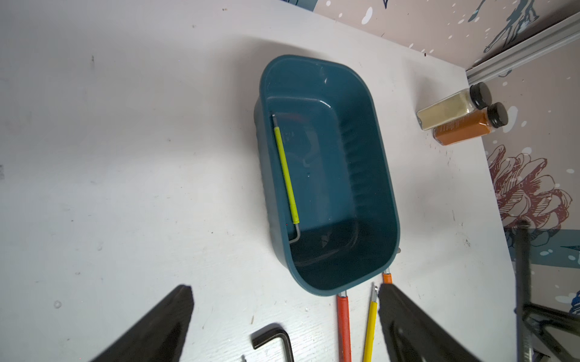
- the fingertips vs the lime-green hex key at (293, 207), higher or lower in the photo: lower
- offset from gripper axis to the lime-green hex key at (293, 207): right by 0.3 in, down by 2.5 in
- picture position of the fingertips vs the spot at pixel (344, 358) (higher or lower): higher
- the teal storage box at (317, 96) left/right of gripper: right
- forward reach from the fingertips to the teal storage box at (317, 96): 10.4 in
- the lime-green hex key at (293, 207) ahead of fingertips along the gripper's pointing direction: 6.0 in
